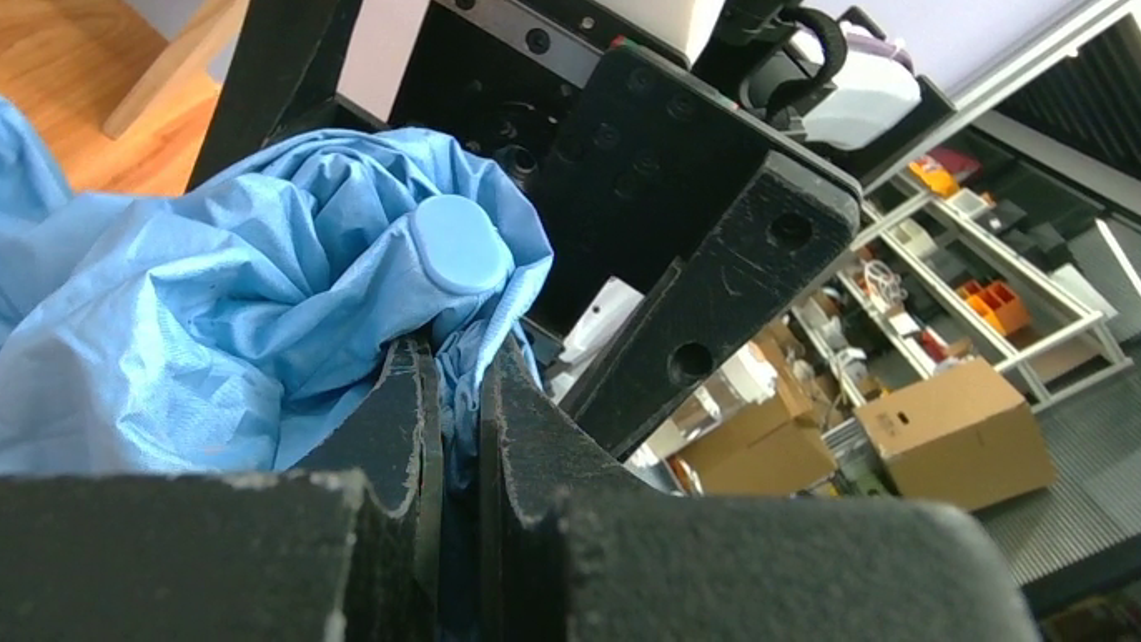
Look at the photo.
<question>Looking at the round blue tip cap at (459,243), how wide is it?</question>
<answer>Around 1.4 cm, I'd say.</answer>
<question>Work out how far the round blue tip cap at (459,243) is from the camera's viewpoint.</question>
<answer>It's 12.2 cm away.</answer>
